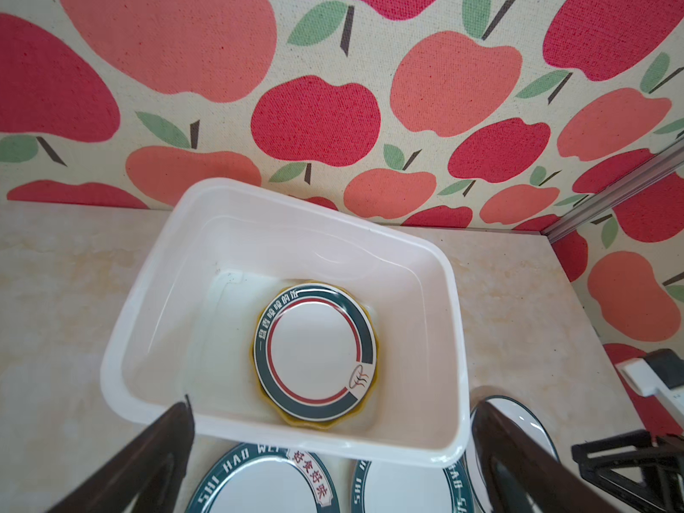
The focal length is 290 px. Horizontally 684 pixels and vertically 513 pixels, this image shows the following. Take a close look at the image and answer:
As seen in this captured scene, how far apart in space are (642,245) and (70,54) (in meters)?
1.005

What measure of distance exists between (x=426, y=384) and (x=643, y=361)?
0.222 m

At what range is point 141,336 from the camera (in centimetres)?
24.3

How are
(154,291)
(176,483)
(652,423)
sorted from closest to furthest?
1. (176,483)
2. (154,291)
3. (652,423)

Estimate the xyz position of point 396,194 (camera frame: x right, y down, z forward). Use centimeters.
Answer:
(10.4, -11.3, 56.3)

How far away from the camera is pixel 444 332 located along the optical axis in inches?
13.56

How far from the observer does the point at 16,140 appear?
1.084 feet

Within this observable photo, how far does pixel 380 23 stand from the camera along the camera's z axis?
1.023 ft

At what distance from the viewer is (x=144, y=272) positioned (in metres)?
0.248

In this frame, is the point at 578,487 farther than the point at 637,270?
No

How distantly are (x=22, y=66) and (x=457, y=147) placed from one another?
561 millimetres

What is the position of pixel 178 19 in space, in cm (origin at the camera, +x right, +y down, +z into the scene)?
(-16.0, -21.6, 26.9)

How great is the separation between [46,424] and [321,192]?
1.499ft

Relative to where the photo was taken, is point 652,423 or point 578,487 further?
point 652,423

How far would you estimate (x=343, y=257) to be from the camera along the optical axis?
41.0 cm

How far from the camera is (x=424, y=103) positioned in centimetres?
40.9

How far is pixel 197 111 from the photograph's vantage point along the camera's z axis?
34.9 centimetres
